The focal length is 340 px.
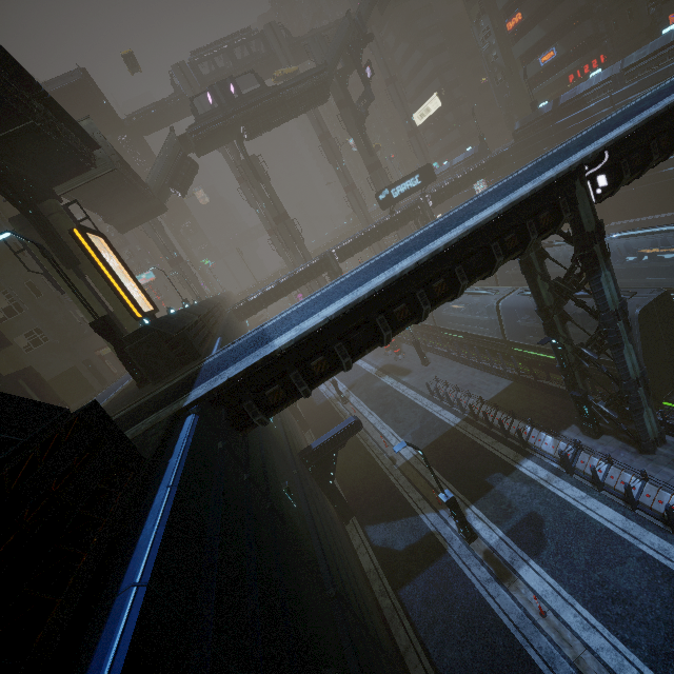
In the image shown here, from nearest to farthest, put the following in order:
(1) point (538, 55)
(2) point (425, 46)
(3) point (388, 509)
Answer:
1. (3) point (388, 509)
2. (1) point (538, 55)
3. (2) point (425, 46)

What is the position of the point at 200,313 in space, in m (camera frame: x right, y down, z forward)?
(-7.74, -1.34, 19.12)

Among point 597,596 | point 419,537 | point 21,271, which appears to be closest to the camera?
point 597,596

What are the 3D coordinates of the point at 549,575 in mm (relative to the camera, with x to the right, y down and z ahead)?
(7409, 8328, 11766)

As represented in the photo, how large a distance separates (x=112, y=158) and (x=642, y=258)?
35709 millimetres

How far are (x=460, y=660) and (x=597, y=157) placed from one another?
16.6 m

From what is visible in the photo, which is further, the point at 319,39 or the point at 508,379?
the point at 319,39

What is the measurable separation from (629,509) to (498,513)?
454 cm

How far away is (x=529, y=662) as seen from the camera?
10125 mm

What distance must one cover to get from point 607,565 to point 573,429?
6.55 metres

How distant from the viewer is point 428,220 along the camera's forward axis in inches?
1640

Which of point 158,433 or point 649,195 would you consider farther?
point 649,195

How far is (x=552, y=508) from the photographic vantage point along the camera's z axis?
44.9ft

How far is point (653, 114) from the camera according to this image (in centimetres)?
924

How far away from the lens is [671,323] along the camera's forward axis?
584 inches

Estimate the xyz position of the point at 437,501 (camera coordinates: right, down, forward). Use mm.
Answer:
(4976, 8154, 16672)

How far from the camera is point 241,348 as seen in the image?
9766 millimetres

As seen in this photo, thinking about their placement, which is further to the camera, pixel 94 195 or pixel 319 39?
pixel 319 39

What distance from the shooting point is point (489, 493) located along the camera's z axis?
51.4ft

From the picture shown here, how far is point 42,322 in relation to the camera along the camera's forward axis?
25281mm

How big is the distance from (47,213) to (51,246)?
5.21ft

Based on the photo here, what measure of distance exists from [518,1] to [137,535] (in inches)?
2457

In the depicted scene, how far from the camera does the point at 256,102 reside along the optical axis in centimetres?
3788
